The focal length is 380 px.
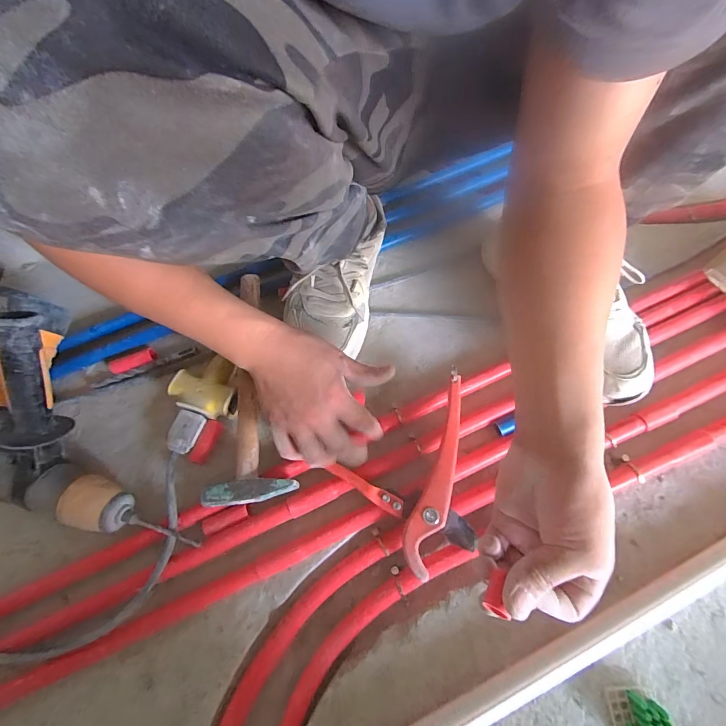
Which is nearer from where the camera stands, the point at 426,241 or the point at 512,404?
the point at 512,404

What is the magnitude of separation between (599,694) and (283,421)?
0.38m

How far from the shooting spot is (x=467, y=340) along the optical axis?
509mm

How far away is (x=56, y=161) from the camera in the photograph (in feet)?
0.40

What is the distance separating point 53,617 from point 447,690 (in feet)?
1.34

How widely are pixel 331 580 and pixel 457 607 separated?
13.2cm

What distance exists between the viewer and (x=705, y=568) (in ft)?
1.21

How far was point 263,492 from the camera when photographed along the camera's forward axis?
0.40 m

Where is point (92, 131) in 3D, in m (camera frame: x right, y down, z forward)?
(-0.089, -0.076, 0.123)

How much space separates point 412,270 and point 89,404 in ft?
1.63

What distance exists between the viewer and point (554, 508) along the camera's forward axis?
26.2cm

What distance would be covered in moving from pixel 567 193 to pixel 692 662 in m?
0.44

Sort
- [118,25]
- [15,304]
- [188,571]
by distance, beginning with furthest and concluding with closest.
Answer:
[15,304] → [188,571] → [118,25]

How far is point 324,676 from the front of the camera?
0.37 meters

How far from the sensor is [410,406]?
0.46 meters

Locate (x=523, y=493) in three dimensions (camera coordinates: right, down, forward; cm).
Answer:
(12.3, 10.0, 28.8)

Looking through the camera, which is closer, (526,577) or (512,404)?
(526,577)

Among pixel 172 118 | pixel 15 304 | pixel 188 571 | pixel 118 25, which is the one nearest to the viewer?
pixel 118 25

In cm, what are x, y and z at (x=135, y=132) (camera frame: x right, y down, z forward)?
(-8.0, -8.1, 13.3)

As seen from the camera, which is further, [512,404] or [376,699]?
[512,404]

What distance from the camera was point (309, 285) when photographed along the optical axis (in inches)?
18.87

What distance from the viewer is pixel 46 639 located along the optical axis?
0.38 meters

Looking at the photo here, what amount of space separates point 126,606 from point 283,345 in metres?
0.31
